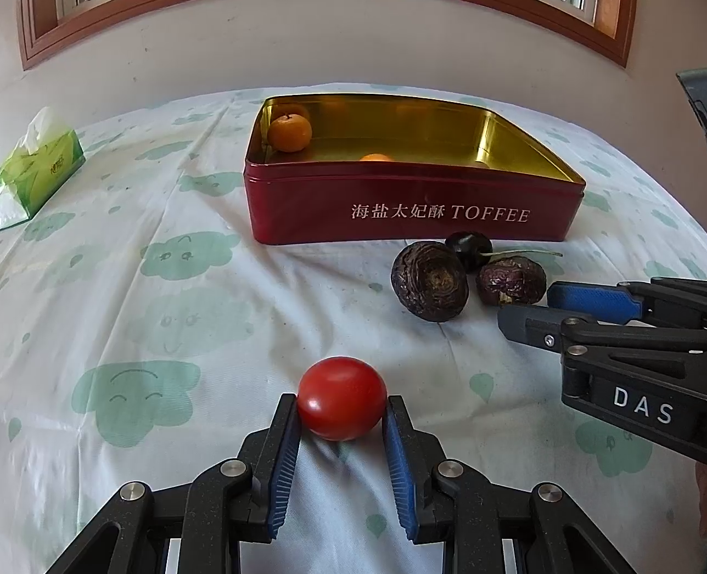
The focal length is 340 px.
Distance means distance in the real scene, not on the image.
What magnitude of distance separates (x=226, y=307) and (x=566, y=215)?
232 mm

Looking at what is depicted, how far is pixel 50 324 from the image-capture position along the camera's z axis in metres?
0.142

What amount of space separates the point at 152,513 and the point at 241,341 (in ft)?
0.308

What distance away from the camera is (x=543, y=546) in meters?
0.046

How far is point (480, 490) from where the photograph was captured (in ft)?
0.216

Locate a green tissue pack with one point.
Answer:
[33,172]

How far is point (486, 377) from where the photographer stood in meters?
0.139

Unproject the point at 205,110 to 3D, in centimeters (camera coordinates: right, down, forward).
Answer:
(-21.9, -27.3, 42.8)

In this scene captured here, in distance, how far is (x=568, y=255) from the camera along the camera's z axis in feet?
0.701

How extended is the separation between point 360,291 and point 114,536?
5.85 inches

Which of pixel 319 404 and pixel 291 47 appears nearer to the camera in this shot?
pixel 319 404

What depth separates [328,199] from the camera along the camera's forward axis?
181mm

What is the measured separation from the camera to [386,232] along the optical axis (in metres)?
0.202

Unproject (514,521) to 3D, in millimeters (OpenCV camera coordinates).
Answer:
(39, 54, 59)

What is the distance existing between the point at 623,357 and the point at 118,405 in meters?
0.190

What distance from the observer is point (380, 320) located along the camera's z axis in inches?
6.27

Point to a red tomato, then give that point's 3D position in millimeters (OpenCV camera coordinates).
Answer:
[341,398], at (-4, 35, 103)

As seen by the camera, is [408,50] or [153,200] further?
[408,50]
